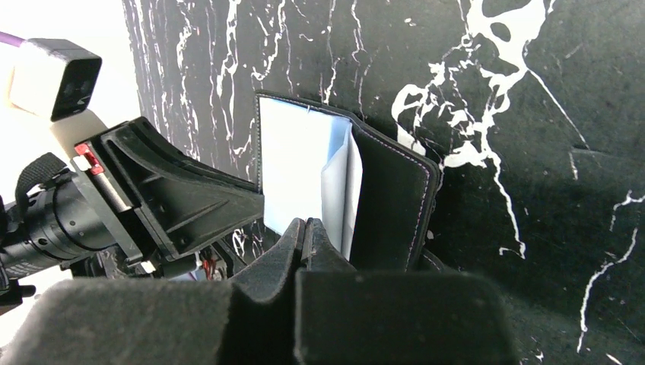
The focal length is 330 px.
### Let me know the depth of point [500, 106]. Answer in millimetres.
127 mm

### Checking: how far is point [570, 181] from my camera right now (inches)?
4.5 in

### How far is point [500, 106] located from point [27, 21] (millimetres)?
667 mm

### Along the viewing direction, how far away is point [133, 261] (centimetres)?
22.4 cm

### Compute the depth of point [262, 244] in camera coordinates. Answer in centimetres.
32.0 cm

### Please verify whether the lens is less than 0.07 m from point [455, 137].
no

